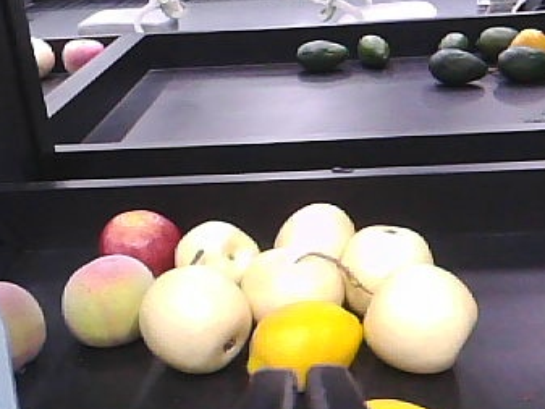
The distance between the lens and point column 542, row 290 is 70.5 cm.
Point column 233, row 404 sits 58.6 cm from the camera.
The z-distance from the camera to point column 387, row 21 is 156.8 cm.
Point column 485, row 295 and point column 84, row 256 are 41.0 cm apart.
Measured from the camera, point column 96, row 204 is 84.2 cm away.
